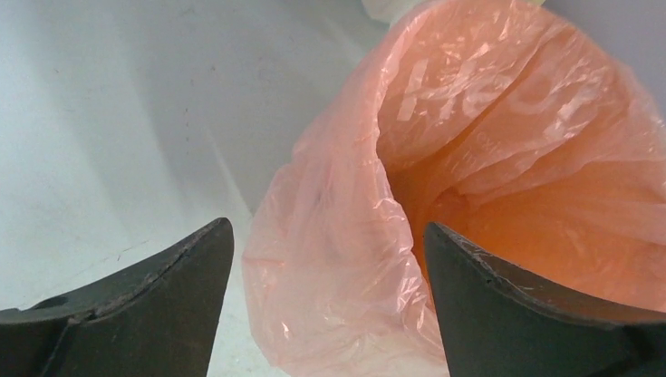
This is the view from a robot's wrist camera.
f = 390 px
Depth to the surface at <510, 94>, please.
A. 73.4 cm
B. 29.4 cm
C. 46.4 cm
B.
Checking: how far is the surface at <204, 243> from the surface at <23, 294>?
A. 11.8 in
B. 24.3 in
A.
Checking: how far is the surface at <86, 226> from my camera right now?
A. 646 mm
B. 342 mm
B.
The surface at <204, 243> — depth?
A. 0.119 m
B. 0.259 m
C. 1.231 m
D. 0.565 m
A.
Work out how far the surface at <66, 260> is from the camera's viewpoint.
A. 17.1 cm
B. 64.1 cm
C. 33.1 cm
C.
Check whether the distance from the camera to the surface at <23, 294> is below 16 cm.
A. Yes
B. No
B.
